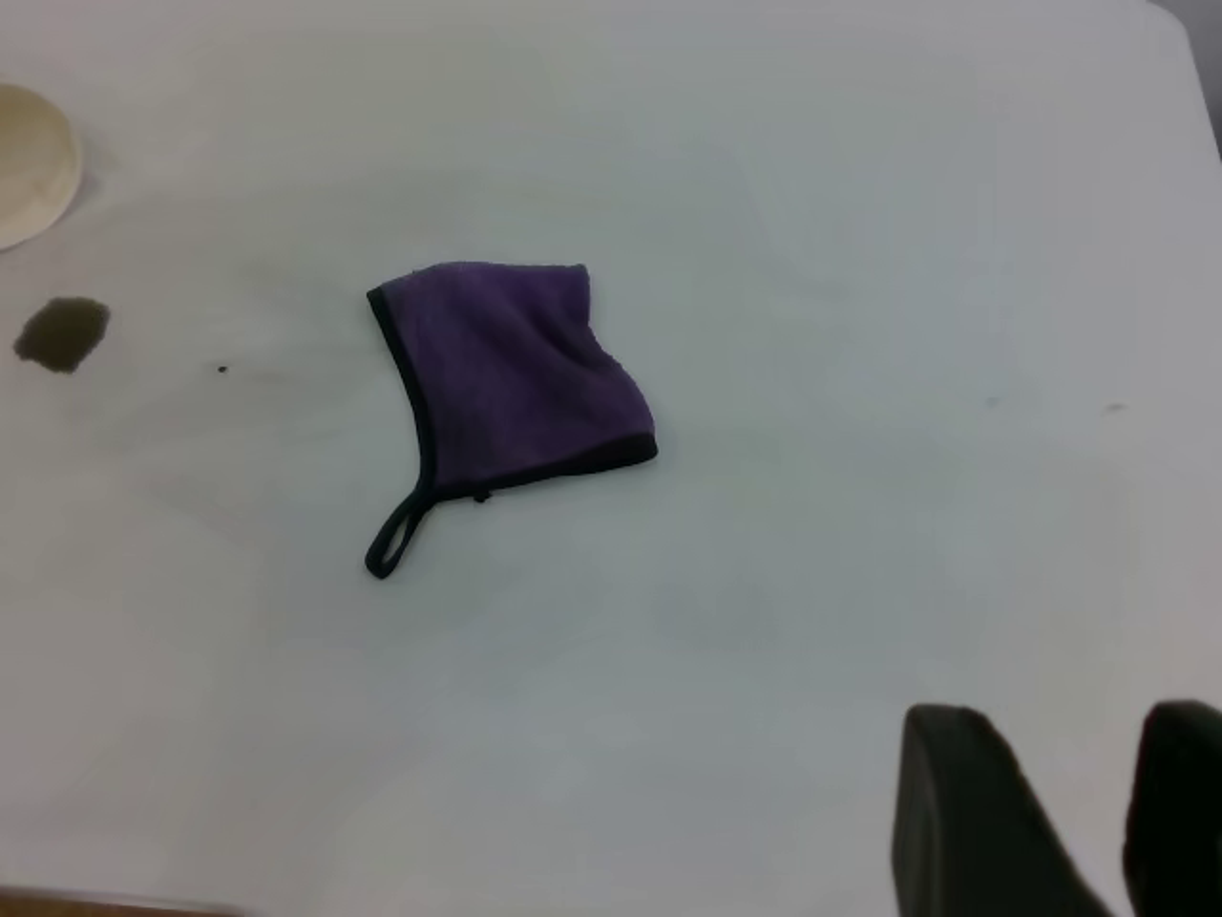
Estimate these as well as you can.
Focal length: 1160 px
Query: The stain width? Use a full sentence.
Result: For the stain, the width is 4.1 cm.
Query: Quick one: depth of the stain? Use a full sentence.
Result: The stain lies at roughly 57.3 cm from the camera.
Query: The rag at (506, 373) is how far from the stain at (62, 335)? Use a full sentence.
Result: The straight-line distance between the stain and the rag is 21.9 cm.
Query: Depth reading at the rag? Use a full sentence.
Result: From the viewpoint of this photo, the rag is 55.9 cm away.
